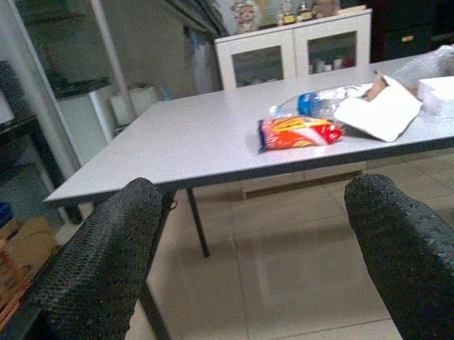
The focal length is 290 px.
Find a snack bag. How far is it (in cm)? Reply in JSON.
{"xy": [300, 131], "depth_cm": 43.7}
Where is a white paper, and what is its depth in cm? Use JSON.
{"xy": [384, 117], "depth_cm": 43.8}
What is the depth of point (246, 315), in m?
0.951
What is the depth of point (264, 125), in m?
0.480
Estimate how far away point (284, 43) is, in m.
1.308
